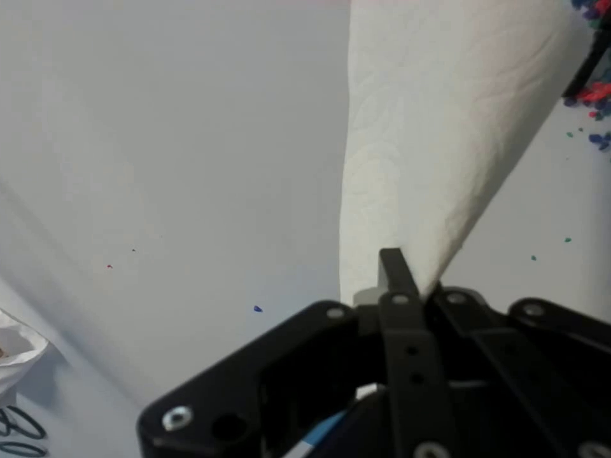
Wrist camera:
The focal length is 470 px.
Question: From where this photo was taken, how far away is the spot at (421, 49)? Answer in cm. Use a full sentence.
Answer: The range from the camera to the spot at (421, 49) is 14.9 centimetres.

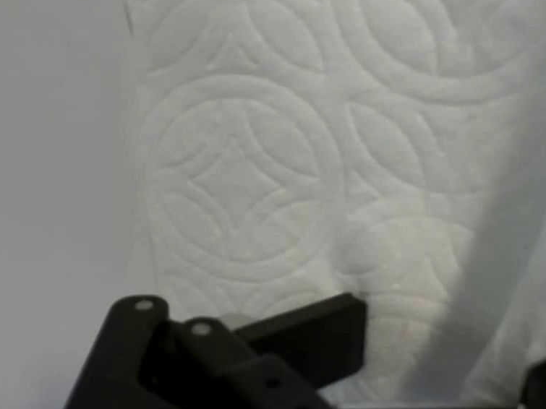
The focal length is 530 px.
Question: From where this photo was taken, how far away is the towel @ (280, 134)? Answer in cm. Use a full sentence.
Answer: The range from the camera to the towel @ (280, 134) is 12.2 centimetres.

